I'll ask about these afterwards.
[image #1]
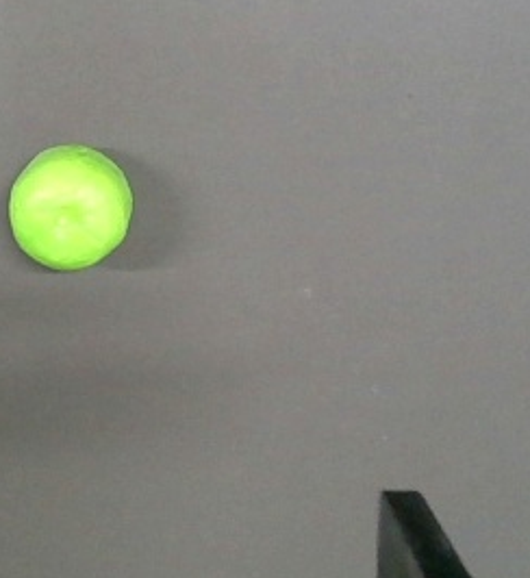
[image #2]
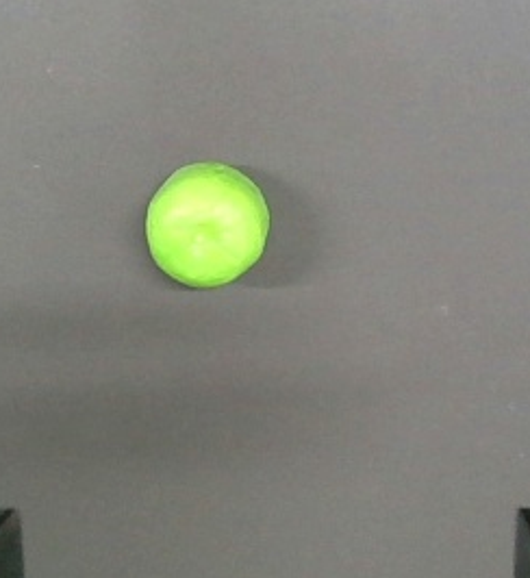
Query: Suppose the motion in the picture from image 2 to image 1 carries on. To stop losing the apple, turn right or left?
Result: Left.
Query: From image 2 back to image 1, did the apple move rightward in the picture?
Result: No.
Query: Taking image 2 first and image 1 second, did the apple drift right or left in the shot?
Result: Left.
